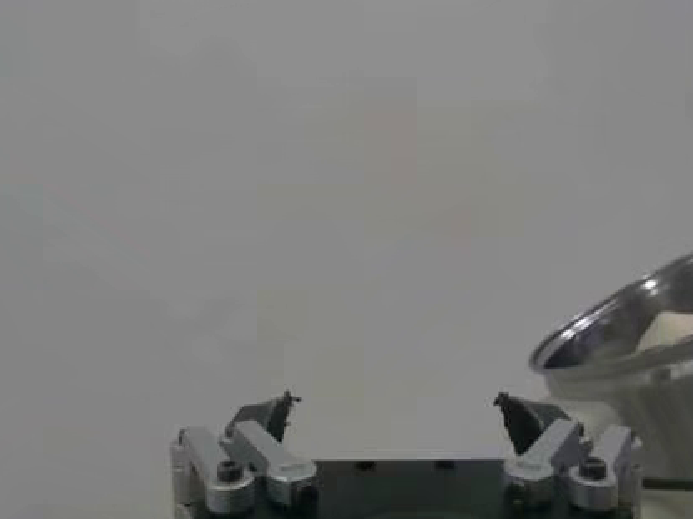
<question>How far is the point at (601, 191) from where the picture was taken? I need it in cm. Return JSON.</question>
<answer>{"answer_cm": 71.1}</answer>
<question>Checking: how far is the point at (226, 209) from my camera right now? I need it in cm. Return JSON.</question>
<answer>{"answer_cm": 63.2}</answer>
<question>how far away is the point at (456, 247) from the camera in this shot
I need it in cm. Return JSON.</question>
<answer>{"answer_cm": 67.0}</answer>
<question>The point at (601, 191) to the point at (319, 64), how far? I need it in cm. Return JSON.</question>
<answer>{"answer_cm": 39.4}</answer>
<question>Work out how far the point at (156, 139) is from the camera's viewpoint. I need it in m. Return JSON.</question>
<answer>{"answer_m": 0.633}</answer>
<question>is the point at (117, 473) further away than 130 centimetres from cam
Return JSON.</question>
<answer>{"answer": false}</answer>
